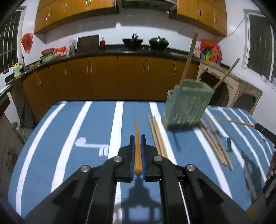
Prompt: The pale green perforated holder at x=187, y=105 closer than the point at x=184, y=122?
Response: yes

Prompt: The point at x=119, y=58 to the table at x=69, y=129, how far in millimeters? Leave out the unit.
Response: 1192

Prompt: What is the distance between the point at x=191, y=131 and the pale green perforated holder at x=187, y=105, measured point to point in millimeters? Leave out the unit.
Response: 106

